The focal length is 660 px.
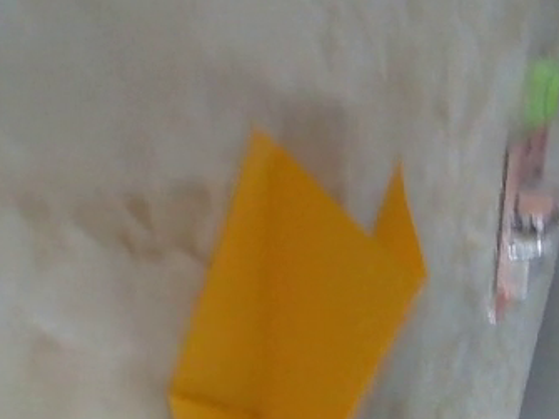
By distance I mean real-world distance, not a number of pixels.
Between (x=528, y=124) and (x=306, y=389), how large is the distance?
1.140 feet

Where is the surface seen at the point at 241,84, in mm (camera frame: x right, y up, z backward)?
(-13, 41, -220)

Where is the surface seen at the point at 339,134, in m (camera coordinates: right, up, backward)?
(0.024, 0.031, -0.282)

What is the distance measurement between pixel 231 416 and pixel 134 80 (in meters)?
0.129

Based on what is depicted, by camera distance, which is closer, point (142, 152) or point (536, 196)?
point (142, 152)

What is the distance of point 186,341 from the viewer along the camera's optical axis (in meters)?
0.216

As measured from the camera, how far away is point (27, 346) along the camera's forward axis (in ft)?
0.526

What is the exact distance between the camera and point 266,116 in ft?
0.772

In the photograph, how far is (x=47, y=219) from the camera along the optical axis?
0.161 metres

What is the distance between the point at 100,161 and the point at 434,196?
0.252 meters

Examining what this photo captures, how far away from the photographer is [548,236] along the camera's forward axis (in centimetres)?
51.5

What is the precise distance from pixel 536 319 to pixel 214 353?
522mm

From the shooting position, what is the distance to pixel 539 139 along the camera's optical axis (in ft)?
1.785

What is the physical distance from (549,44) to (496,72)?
0.121m

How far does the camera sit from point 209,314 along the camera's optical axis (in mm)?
223

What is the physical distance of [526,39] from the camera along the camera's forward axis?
1.577ft

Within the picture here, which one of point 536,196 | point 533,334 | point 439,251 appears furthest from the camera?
point 533,334

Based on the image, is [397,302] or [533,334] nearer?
[397,302]

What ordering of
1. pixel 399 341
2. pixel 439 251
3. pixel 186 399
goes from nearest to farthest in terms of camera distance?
1. pixel 186 399
2. pixel 399 341
3. pixel 439 251

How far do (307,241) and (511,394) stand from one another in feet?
1.607

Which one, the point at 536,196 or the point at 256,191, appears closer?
the point at 256,191

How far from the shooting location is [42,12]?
15.1 centimetres

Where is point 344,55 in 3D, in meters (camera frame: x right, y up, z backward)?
(0.025, 0.061, -0.275)
